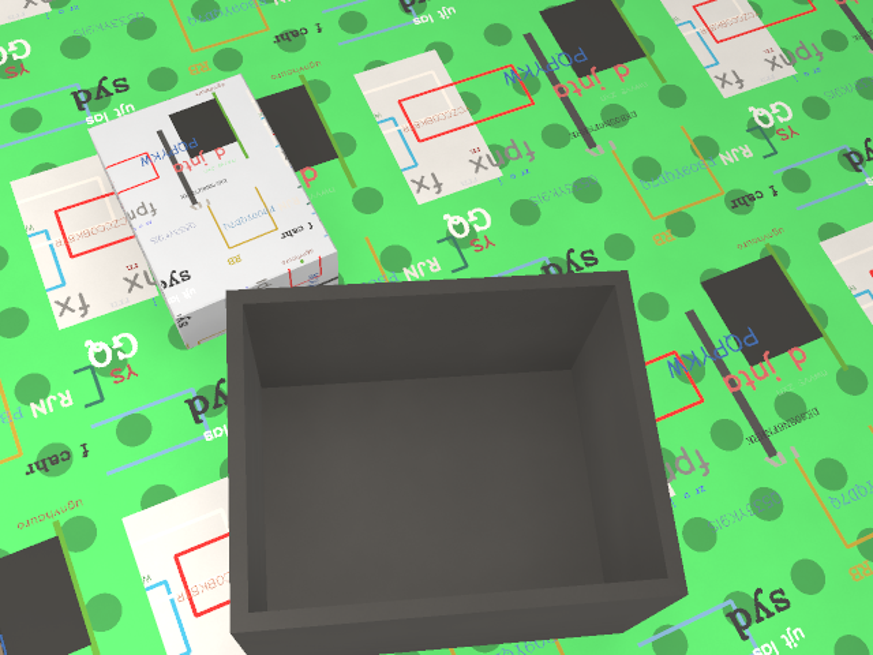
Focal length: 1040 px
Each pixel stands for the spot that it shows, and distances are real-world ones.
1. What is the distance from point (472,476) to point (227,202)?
about 6.4 in
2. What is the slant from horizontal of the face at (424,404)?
about 0°
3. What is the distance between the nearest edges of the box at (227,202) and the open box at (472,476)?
about 1.0 in
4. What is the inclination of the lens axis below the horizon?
about 66°
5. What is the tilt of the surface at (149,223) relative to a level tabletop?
about 0°
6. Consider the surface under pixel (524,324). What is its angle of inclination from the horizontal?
about 90°
